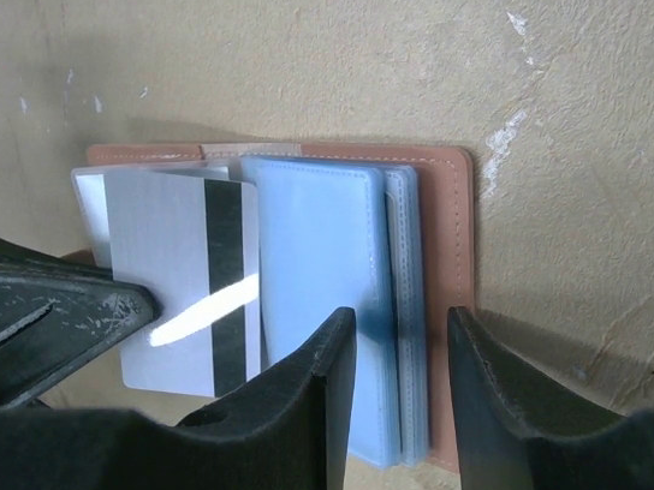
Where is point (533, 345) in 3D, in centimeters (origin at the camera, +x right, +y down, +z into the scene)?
(5.7, 2.8, 13.6)

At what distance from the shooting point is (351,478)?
208 mm

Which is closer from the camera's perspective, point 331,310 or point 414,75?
point 414,75

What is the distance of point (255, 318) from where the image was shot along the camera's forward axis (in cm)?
18.9

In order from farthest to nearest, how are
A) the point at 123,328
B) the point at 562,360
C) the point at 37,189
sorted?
the point at 37,189, the point at 123,328, the point at 562,360

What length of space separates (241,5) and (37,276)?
11.5 centimetres

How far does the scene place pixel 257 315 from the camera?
18.9 cm

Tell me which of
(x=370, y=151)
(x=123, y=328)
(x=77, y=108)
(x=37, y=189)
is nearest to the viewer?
(x=370, y=151)

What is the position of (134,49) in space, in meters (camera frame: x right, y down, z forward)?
(-0.073, -0.075, 0.216)

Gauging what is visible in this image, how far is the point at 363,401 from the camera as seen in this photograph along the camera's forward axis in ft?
0.523

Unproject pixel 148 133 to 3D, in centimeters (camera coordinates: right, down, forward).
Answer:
(-7.1, -4.5, 22.7)

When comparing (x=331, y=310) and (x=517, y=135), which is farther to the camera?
(x=331, y=310)

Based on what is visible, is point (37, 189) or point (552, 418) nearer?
point (552, 418)

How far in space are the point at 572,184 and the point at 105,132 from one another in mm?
206

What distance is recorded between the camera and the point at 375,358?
0.152 m

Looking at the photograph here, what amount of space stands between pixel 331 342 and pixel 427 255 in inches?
1.85

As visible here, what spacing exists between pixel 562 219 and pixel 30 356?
18.8cm

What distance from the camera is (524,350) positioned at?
0.455 feet

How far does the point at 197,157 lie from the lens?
198 millimetres

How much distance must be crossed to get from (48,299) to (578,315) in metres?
0.176

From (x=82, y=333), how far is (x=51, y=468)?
180 millimetres

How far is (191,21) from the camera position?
190 mm

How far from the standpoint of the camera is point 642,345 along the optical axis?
0.116m
